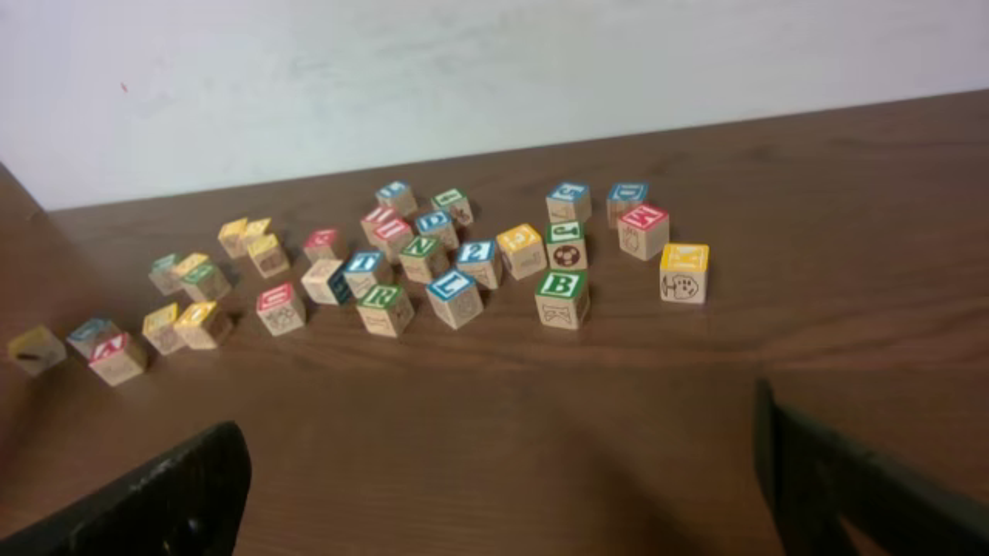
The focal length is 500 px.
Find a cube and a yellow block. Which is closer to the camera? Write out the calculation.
Cube: pixel (643, 224), depth ≈ 39.3 cm
Yellow block: pixel (685, 255), depth ≈ 35.3 cm
Comparison: 35.3 < 39.3
Closer: yellow block
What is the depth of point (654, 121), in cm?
57.3
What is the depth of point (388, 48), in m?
0.581
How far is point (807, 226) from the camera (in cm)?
39.3
